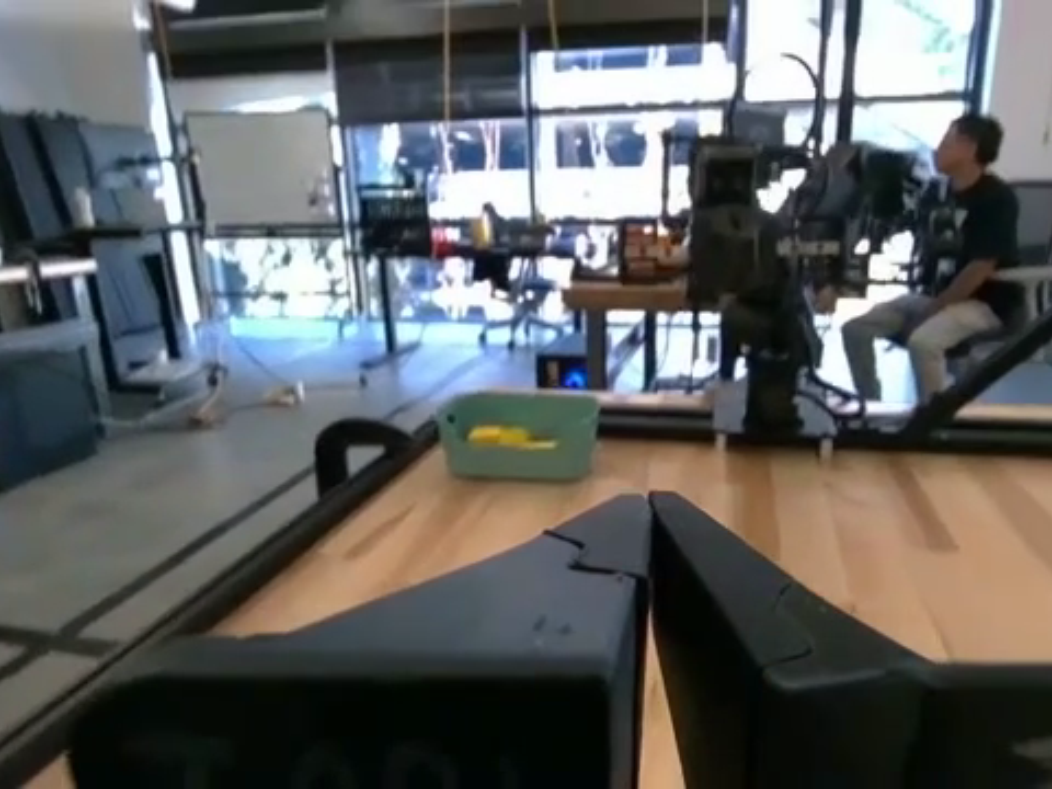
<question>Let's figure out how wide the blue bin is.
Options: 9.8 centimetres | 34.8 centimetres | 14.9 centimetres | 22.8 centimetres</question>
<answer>14.9 centimetres</answer>
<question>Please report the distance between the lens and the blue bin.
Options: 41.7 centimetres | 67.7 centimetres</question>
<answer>67.7 centimetres</answer>
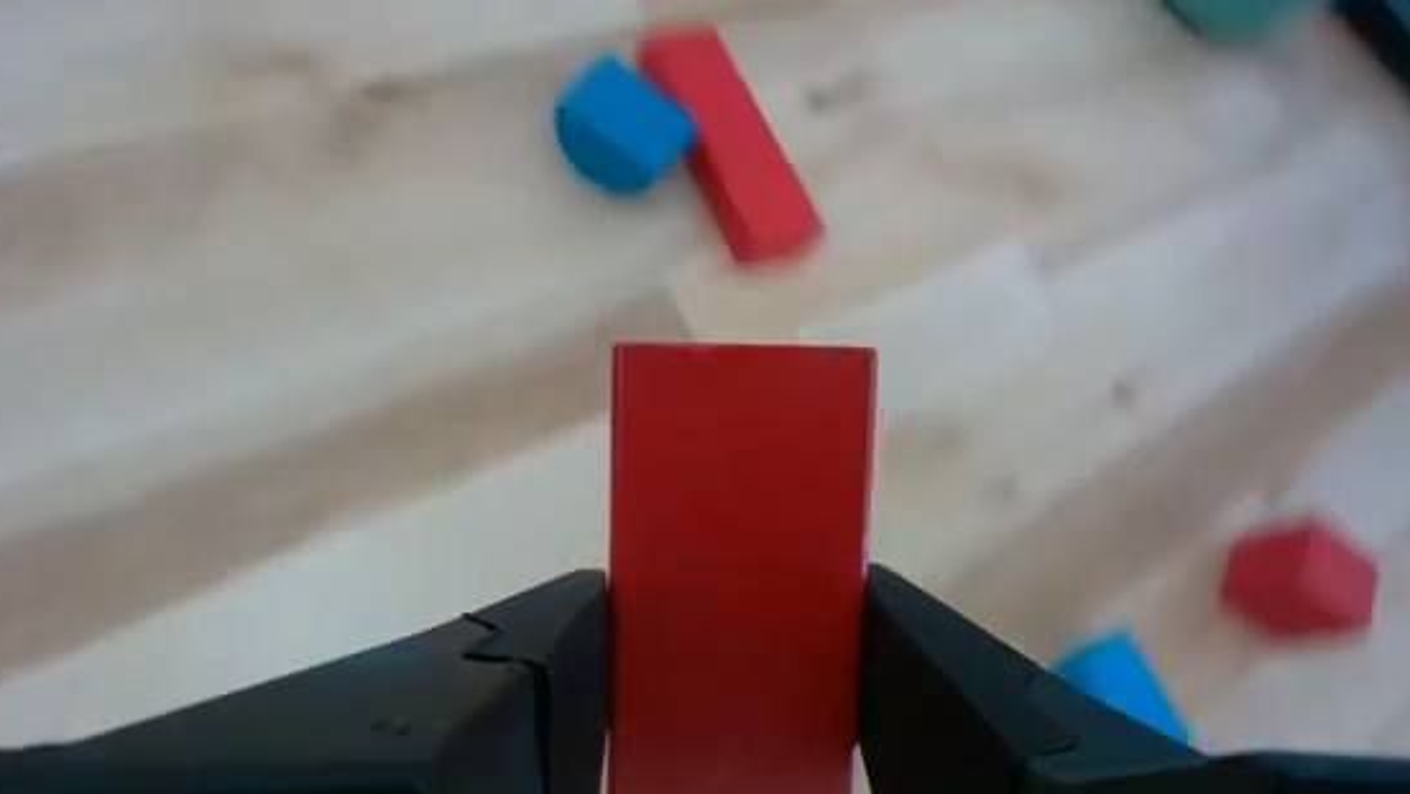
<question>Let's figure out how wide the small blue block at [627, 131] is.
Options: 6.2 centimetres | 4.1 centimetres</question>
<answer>4.1 centimetres</answer>
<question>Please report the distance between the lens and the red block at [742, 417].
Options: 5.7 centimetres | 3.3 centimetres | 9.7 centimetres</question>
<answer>9.7 centimetres</answer>
